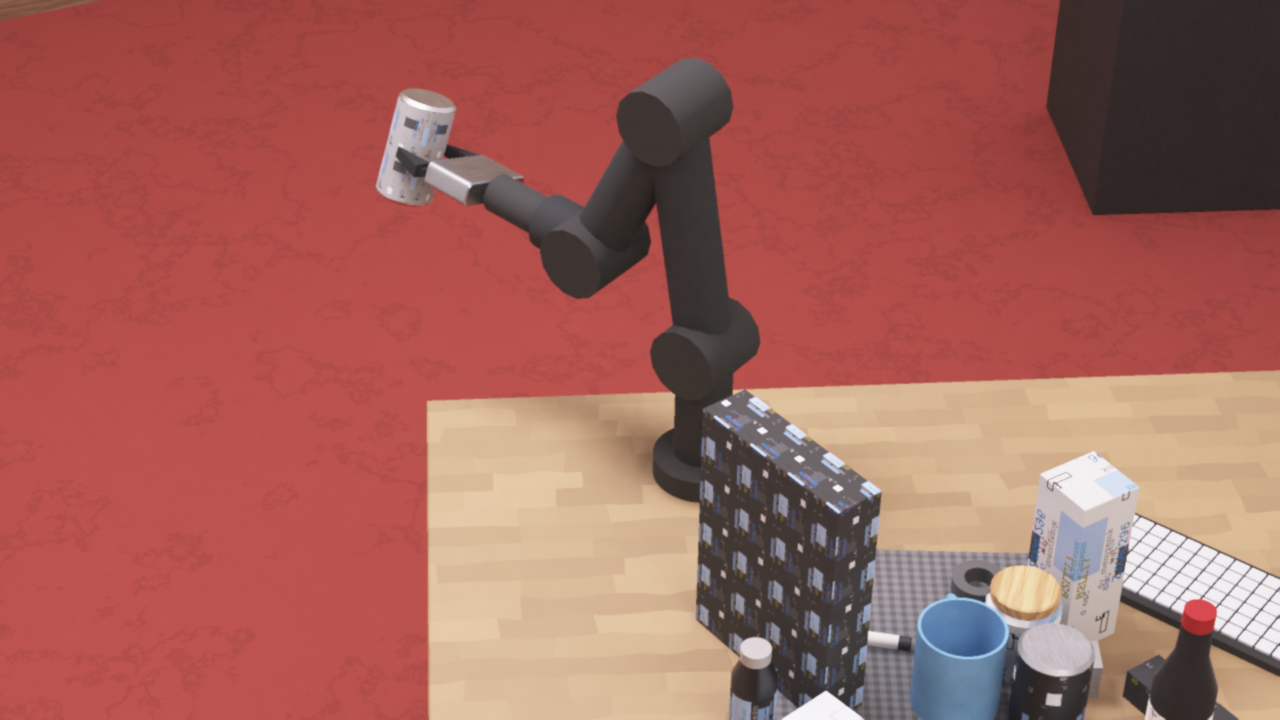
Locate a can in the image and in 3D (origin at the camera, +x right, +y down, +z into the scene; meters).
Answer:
[419, 138], at (-0.248, -0.249, 2.660)

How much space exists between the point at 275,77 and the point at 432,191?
81.97 inches

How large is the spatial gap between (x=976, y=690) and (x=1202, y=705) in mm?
231

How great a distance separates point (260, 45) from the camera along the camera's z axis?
4.803 metres

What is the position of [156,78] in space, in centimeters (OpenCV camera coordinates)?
(-96.0, -55.9, 468.8)

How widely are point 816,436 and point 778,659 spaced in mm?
426

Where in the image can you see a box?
(785, 549)

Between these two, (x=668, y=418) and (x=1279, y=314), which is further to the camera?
(x=1279, y=314)

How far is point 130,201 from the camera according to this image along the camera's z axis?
4.317 metres

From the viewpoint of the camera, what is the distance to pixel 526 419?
8.987 feet

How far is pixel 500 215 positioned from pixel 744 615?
1.793 ft

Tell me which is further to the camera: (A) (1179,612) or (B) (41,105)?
(B) (41,105)

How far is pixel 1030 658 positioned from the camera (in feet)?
7.424

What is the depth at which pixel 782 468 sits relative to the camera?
222.6cm

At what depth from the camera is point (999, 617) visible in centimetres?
232.9

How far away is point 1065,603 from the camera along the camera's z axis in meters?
2.388

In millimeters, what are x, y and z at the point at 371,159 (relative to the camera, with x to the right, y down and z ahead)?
(-506, -378, 4448)

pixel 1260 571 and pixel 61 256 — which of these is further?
pixel 61 256

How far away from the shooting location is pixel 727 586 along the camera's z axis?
7.826ft
